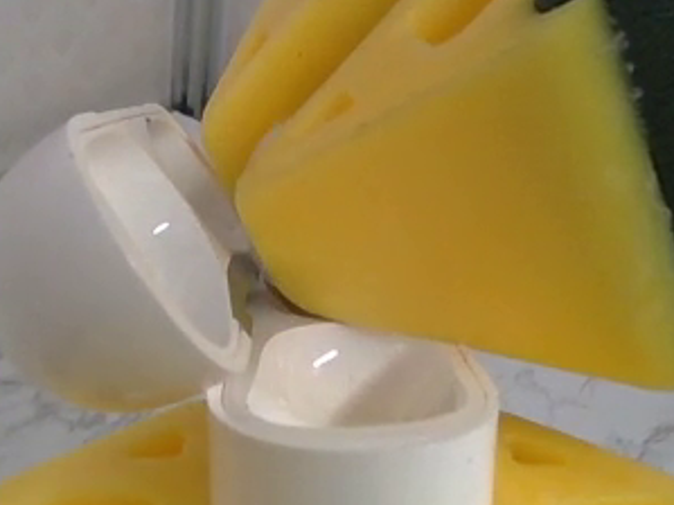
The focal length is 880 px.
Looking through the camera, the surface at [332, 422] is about 70mm away.
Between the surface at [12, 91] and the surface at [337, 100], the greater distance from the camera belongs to the surface at [12, 91].
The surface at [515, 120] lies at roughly 61mm from the camera.
